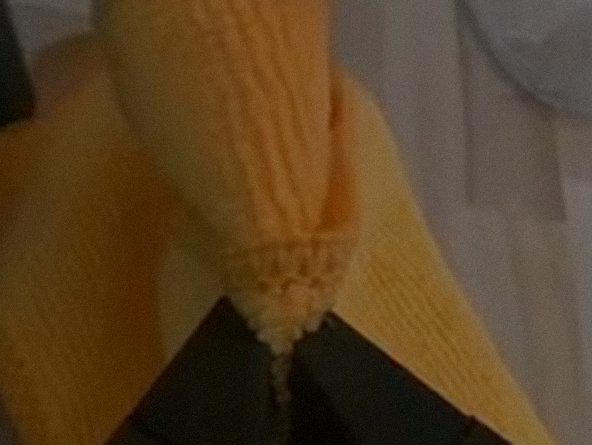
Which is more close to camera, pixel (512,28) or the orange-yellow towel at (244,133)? the orange-yellow towel at (244,133)
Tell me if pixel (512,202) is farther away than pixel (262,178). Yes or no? yes
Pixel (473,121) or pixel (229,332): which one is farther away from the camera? pixel (473,121)
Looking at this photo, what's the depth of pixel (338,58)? 24 centimetres
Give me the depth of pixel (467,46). 25 centimetres
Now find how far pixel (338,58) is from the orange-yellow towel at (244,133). 14 centimetres
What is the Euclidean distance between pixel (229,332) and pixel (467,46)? 17 centimetres
